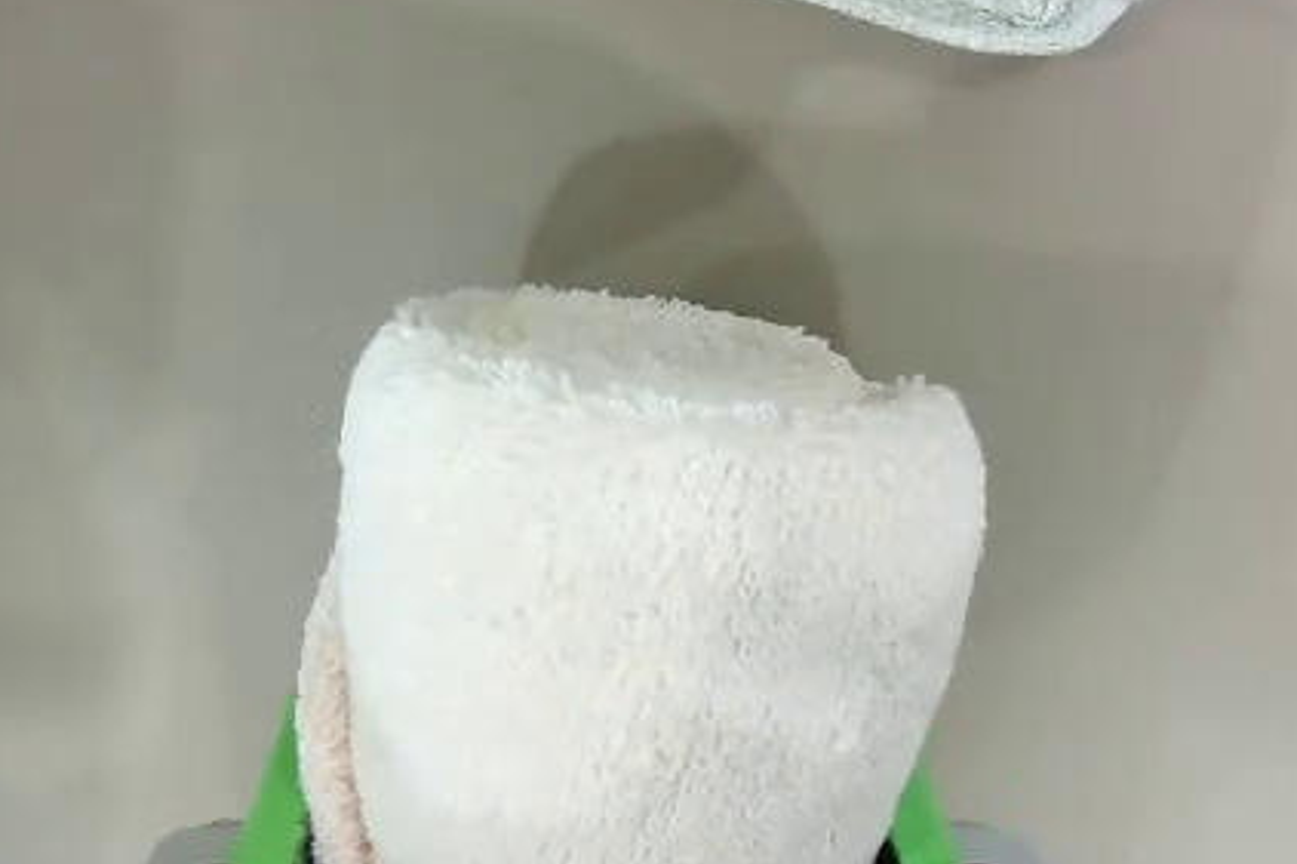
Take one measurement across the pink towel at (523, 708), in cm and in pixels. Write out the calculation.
Real size ≈ 6.1 cm
Opposite edges: (301, 668), (909, 778)
Apparent size = √((909 - 301)² + (778 - 668)²) = 618 px
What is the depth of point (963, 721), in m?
0.173
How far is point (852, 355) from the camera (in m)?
0.158
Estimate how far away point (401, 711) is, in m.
0.096
